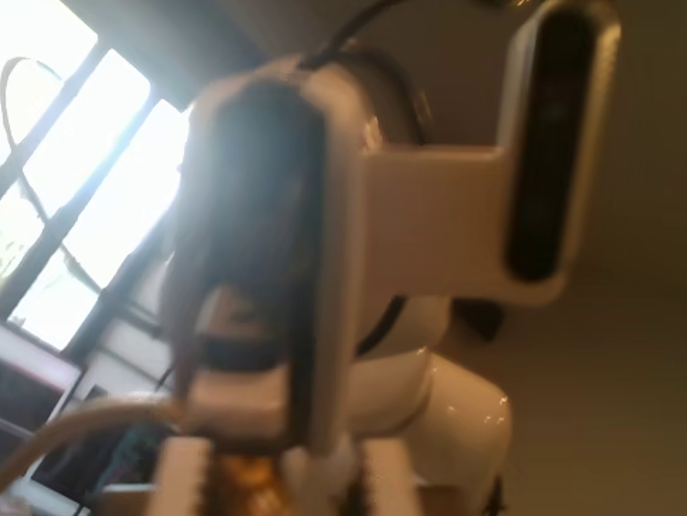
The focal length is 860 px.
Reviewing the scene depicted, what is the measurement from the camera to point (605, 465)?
2740 millimetres

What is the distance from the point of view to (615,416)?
2846mm

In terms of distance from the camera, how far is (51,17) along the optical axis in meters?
2.94

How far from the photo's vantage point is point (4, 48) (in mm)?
2891

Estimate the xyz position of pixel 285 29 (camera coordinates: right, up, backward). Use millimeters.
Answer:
(-173, 679, -2570)

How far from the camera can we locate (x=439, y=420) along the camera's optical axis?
0.52m

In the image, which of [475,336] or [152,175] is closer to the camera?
[152,175]

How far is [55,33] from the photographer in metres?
2.96

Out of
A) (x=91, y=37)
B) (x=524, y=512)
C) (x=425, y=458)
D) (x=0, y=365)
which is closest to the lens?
(x=425, y=458)

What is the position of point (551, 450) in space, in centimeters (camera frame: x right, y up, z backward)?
(68.2, -63.1, -288.9)

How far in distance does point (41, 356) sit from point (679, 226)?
1.91 meters

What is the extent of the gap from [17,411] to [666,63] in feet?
6.02

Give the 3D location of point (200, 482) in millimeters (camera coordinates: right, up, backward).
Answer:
(-20, -32, -121)

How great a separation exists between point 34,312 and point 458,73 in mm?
1678

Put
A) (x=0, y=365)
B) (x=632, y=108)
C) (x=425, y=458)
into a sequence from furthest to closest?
(x=632, y=108) → (x=0, y=365) → (x=425, y=458)

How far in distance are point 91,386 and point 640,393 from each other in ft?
5.88

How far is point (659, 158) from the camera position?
2.47 metres

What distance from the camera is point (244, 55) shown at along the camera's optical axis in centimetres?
279.9

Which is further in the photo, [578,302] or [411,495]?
[578,302]

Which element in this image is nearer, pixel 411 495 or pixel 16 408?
pixel 411 495

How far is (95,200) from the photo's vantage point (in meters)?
3.07

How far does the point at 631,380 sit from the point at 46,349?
185.7cm

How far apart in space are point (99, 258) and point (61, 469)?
35.75 inches
